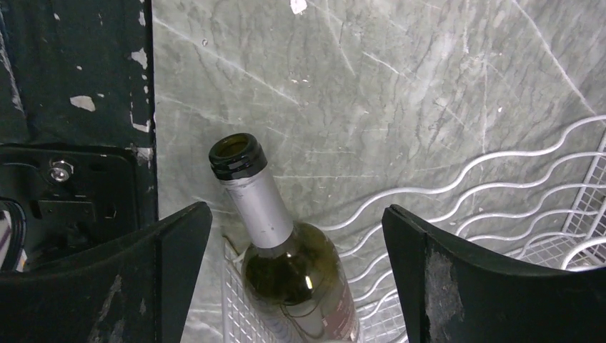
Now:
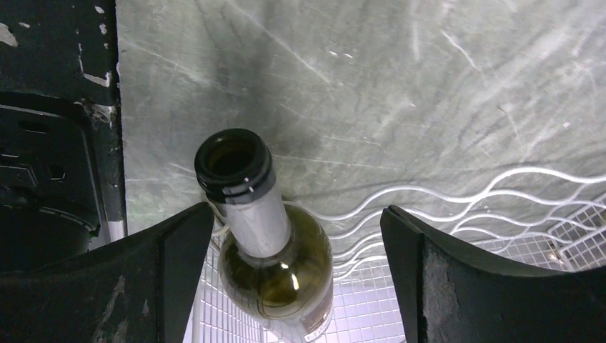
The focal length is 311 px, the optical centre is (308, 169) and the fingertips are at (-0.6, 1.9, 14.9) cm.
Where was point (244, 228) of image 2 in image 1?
[248, 209]
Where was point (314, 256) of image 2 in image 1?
[323, 259]
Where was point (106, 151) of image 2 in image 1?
[145, 189]
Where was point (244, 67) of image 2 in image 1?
[236, 102]
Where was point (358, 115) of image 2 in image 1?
[328, 128]
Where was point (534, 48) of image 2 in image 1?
[433, 52]
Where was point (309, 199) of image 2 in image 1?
[313, 221]
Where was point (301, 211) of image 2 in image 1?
[306, 224]
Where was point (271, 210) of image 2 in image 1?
[269, 192]
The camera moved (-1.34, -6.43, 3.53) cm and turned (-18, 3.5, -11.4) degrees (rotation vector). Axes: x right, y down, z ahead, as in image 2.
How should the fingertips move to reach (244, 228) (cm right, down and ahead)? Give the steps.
Same point in image 1: (248, 209)
Lens distortion: small
With the camera's turn undone = (248, 209) rotated by (18, -3.5, 11.4) degrees = (230, 96)
Parallax in y = 96 - 228 = -132 px
Pixels from centre = 96 - 169 = -73 px
Depth = (focal length × move down - pixels from centre × move ahead) / parallax = (311 × (-6.43) - (-73) × 3.53) / (-132) = (-1999.73 - (-257.69)) / (-132) = -1742.04 / (-132) = 13.2 cm
Right of the camera = (x - centre x) × depth / focal length = (244 - 308) × 13.2 / 311 = -2.7 cm
Down from the camera = (y - centre y) × depth / focal length = (228 - 169) × 13.2 / 311 = 2.5 cm
From the fingertips = (right, down, depth) - fingertips = (-2.7, 2.5, 13.2) - (-0.6, 1.9, 14.9) = (-2.1, 0.6, -1.7) cm
Between the fingers? maybe
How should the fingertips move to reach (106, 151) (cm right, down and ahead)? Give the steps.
Same point in image 1: (145, 189)
Lens distortion: small
With the camera's turn undone = (145, 189) rotated by (18, -3.5, 11.4) degrees = (121, 51)
Parallax in y = 51 - 151 = -100 px
Pixels from centre = 51 - 169 = -118 px
Depth = (focal length × move down - pixels from centre × move ahead) / parallax = (311 × (-6.43) - (-118) × 3.53) / (-100) = (-1999.73 - (-416.54)) / (-100) = -1583.19 / (-100) = 15.8 cm
Right of the camera ≈ -10.4 cm
Down from the camera ≈ -1.0 cm
From the fingertips = (right, down, depth) - fingertips = (-10.4, -1.0, 15.8) - (-0.6, 1.9, 14.9) = (-9.8, -2.9, 0.9) cm
Between the fingers? no
